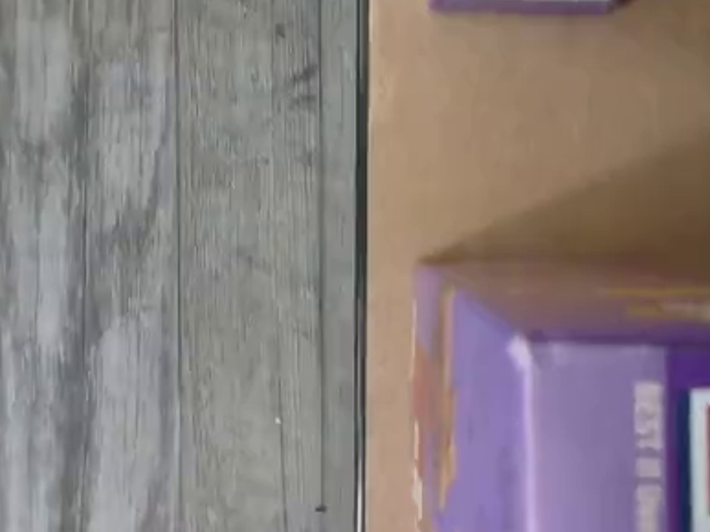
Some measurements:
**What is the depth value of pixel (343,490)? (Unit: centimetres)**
The depth of pixel (343,490) is 37.1 cm.

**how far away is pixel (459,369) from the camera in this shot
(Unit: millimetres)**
The camera is separated from pixel (459,369) by 156 mm.

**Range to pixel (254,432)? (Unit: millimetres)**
Pixel (254,432) sits 370 mm from the camera.

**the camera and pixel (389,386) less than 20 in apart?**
Yes.

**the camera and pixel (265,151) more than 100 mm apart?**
Yes.

